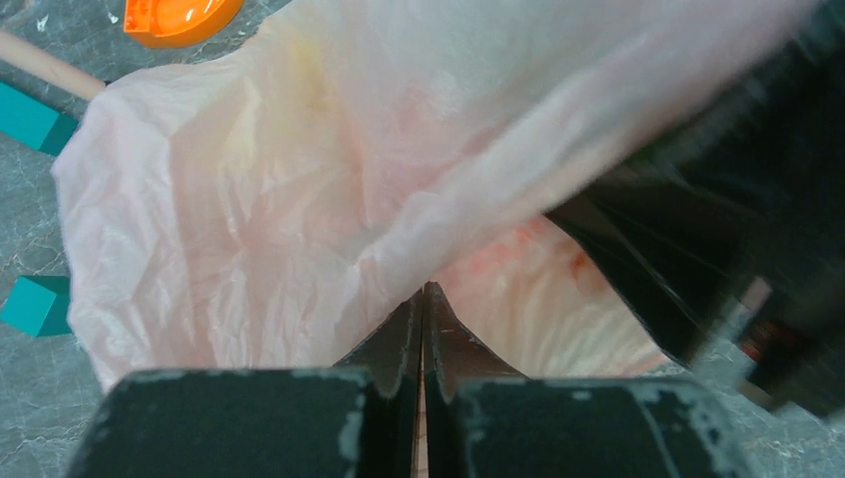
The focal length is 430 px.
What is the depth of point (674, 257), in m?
0.12
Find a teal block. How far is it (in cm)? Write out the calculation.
Position in the image: (33, 313)
Opposite edges: (35, 276), (35, 336)
Apparent span = 336 - 276 = 60 px
Real span: about 3.1 cm
Depth = focal length * real span / apparent span = 430 * 3.1 / 60 = 22.2 cm
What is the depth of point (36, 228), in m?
0.26
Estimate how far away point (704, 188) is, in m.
0.10
